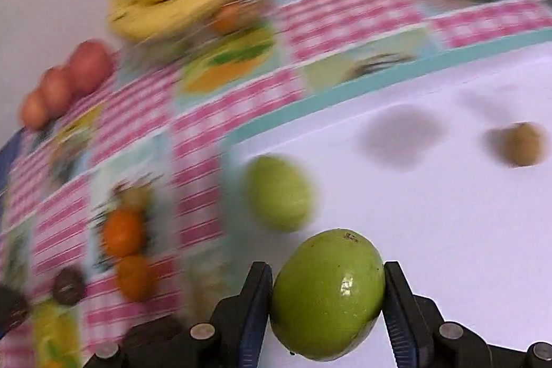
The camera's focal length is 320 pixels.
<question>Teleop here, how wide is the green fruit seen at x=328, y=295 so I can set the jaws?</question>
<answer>I'd say 3.8 cm.</answer>
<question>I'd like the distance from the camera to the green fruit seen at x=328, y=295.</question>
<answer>I'd say 9.7 cm.</answer>
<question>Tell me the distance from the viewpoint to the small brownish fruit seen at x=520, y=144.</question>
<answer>Depth: 16.6 cm.</answer>
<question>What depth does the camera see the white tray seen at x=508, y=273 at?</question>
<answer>The camera is 15.6 cm from the white tray seen at x=508, y=273.</answer>
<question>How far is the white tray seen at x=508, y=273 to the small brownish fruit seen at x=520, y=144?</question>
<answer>My estimate is 7.6 cm.</answer>
